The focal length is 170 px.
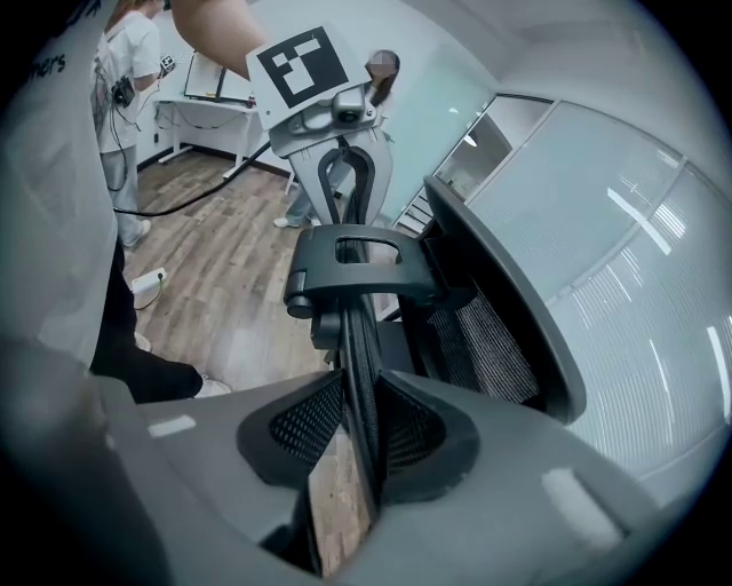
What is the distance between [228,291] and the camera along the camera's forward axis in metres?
0.958

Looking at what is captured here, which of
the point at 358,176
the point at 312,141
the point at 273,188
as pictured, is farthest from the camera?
the point at 273,188

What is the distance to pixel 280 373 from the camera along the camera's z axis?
885 millimetres

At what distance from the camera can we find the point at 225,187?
4.588ft

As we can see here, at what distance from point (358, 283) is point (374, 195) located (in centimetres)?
11.1

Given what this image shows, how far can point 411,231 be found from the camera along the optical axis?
2.971m

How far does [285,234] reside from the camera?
1484 mm

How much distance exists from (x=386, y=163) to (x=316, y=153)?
0.225 feet

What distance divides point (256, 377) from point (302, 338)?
36.6 centimetres

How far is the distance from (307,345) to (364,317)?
107.8 centimetres

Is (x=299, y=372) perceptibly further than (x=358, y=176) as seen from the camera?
Yes

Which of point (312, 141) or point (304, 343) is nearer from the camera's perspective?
point (312, 141)

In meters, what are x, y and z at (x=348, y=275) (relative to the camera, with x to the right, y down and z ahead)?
(-0.012, -0.010, 0.112)

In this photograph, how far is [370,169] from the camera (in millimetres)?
159

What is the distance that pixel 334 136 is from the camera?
5.02 inches

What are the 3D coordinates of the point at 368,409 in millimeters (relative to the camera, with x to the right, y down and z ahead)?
(1, 72, 93)

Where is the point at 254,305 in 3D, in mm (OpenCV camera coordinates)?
(-730, 93, 1015)

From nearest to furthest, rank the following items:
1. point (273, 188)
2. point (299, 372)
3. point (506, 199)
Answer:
point (299, 372) → point (506, 199) → point (273, 188)

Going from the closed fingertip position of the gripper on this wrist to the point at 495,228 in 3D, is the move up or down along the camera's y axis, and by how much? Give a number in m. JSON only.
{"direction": "up", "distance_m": 0.547}

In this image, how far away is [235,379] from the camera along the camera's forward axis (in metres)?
0.736

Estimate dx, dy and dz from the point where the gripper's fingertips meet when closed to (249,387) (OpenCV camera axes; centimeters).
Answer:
(-62.0, 46.8, 65.2)

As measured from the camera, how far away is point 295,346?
1020 mm

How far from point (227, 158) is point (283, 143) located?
2.922m

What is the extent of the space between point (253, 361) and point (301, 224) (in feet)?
4.413

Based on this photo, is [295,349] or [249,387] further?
[295,349]

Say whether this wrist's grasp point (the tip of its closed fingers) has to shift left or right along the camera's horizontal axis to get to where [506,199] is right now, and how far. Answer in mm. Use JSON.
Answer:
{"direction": "right", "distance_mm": 1131}

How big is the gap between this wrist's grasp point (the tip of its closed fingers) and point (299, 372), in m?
1.024
